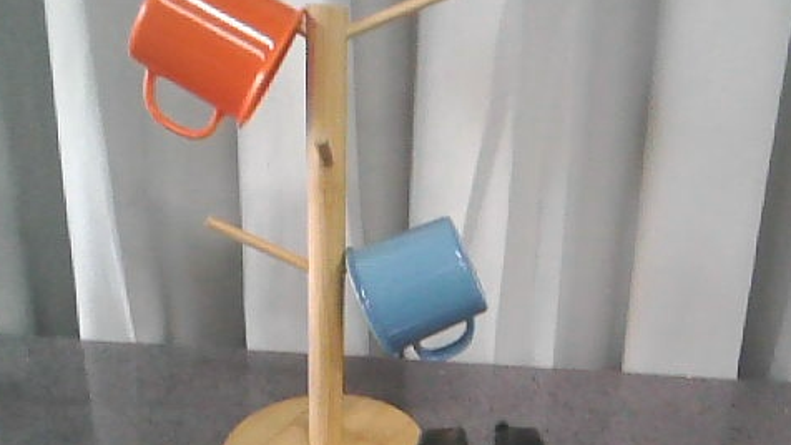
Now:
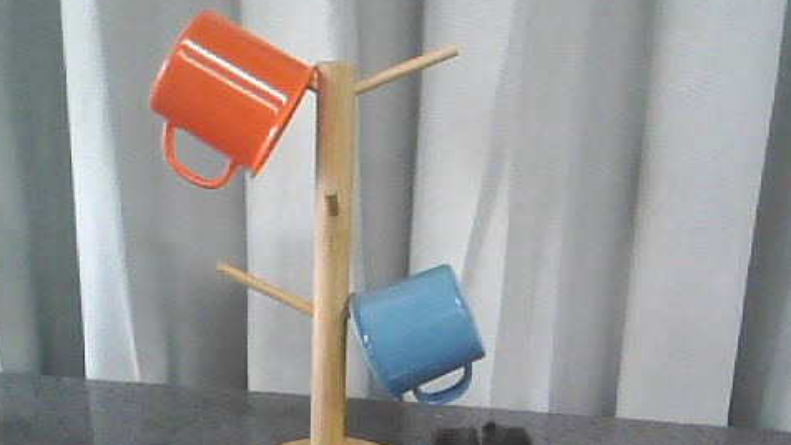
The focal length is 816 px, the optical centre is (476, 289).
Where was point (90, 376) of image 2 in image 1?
[84, 336]
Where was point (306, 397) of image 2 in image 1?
[304, 355]
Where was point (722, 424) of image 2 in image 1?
[731, 376]
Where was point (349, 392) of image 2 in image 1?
[348, 349]
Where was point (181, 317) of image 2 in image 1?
[176, 276]
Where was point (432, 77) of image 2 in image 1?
[430, 24]
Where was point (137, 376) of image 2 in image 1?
[131, 336]
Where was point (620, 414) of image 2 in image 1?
[627, 368]
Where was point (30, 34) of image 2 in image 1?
out of view
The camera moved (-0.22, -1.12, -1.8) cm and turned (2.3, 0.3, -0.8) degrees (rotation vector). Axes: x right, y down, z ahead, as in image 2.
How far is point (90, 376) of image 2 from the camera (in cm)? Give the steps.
Same point in image 1: (84, 336)
Lens distortion: small
With the camera's turn undone = (84, 336) rotated by (-2.3, -0.3, 0.8) degrees = (77, 364)
Shift in x = 77 - 90 = -13 px
Pixels from centre = 77 - 476 = -399 px
Depth = (focal length · move right - pixels from centre · move ahead) / shift = (816 · (-0.22) - (-399) · (-1.8)) / (-13) = (-179.52 - 718.2) / (-13) = -897.72 / (-13) = 69.1 cm
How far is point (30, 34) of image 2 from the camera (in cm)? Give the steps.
Same point in image 1: out of view, so can't triangulate
Depth by eye ≈ 63.1 cm
